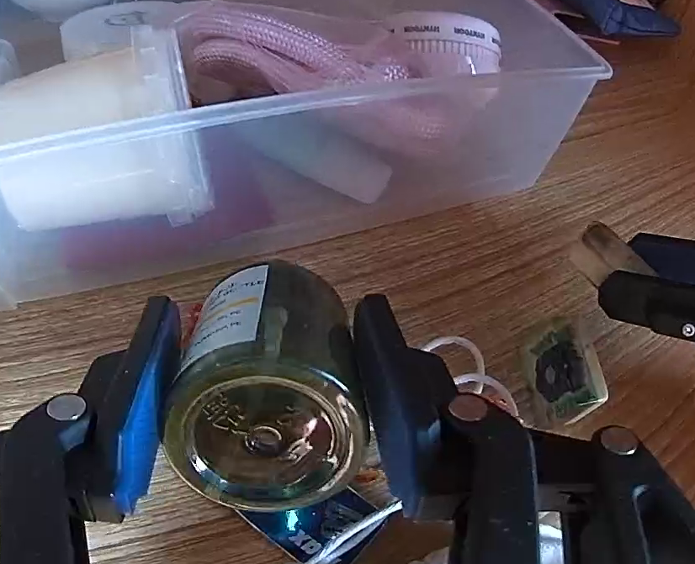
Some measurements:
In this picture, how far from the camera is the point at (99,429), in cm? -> The point at (99,429) sits about 7.5cm away.
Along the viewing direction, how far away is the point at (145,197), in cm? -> Maybe 13.6cm.
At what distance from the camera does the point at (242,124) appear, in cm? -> Roughly 12.6cm from the viewpoint.
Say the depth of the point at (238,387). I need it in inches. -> Roughly 3.9in.
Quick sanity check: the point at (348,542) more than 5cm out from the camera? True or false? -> true
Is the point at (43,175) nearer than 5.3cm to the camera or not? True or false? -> false
